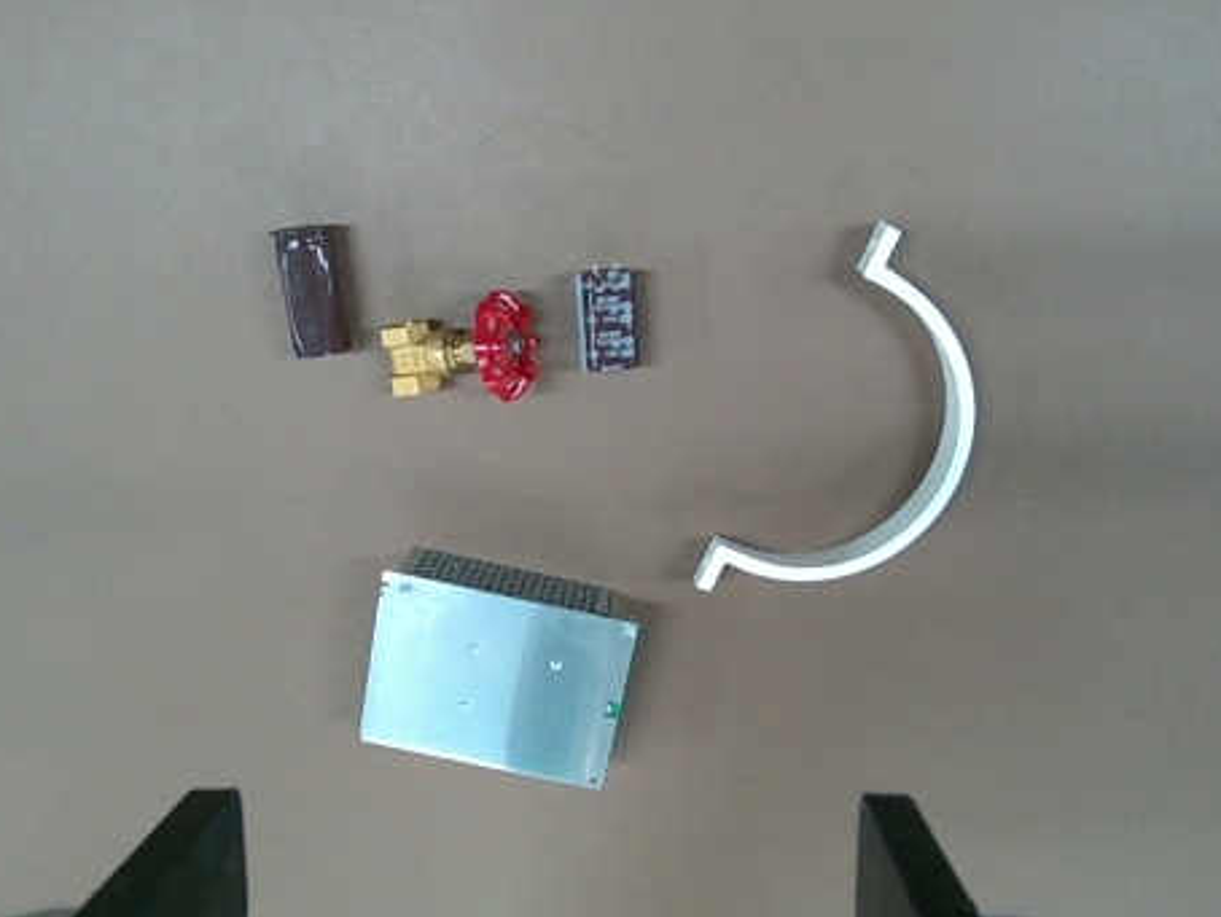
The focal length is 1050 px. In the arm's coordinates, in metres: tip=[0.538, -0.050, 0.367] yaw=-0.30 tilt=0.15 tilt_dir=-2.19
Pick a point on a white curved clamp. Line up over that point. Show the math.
White curved clamp: pixel (826, 566)
Spot straight below the gripper: (631, 409)
Gap right in the picture ≈ 0.097 m
Gap up in the picture ≈ -0.076 m
Picture right, in the arm's axes = (cos(yaw), sin(yaw)) = (cos(-0.30), sin(-0.30)) = (0.955, -0.296)
Picture up, in the arm's axes = (-sin(yaw), cos(yaw)) = (0.296, 0.955)
Move = gap right × picture right + gap up × picture up = 0.097 × (0.955, -0.296) + (-0.076) × (0.296, 0.955) = (0.070, -0.101) m
New position = tip + move = (0.538, -0.050) + (0.070, -0.101) = (0.608, -0.151) m
Distance to move = √(0.070² + (-0.101)²) = 0.123 m
Lined up already (within 0.02 m)? 0.123 ≥ 0.02, so no
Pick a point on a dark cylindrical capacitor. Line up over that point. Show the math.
Dark cylindrical capacitor: pixel (313, 251)
Spot straight below the gripper: (631, 409)
Gap right in the picture ≈ -0.148 m
Gap up in the picture ≈ 0.082 m
Picture right, in the arm's axes = (cos(yaw), sin(yaw)) = (cos(-0.30), sin(-0.30)) = (0.955, -0.296)
Picture up, in the arm's axes = (-sin(yaw), cos(yaw)) = (0.296, 0.955)
Move = gap right × picture right + gap up × picture up = -0.148 × (0.955, -0.296) + 0.082 × (0.296, 0.955) = (-0.117, 0.122) m
New position = tip + move = (0.538, -0.050) + (-0.117, 0.122) = (0.421, 0.072) m
Distance to move = √((-0.117)² + 0.122²) = 0.169 m
Lined up already (within 0.02 m)? 0.169 ≥ 0.02, so no
